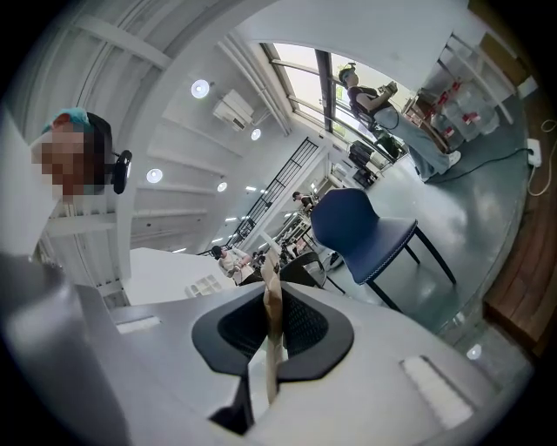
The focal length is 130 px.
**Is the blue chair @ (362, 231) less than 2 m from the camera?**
Yes

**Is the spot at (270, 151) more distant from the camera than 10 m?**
No

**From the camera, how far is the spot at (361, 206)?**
Its depth is about 0.79 m.

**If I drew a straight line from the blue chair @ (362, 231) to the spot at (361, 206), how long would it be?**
approx 0.17 m

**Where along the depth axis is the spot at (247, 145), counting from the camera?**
6.25 m.

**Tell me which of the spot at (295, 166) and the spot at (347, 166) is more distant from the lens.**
The more distant is the spot at (295, 166).

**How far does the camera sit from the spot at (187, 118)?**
Roughly 3.31 m.

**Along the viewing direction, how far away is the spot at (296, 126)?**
Estimated at 5.53 m.

